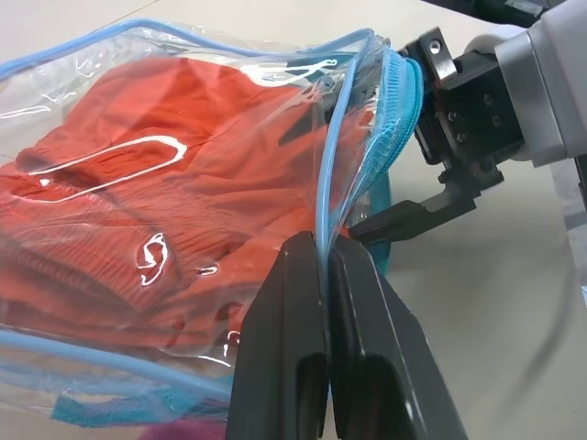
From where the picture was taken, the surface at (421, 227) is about 0.177 metres away.
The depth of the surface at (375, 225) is 0.177 metres.
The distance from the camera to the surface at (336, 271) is 0.075 metres.
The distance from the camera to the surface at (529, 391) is 0.160 metres.
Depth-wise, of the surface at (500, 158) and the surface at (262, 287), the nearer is the surface at (262, 287).
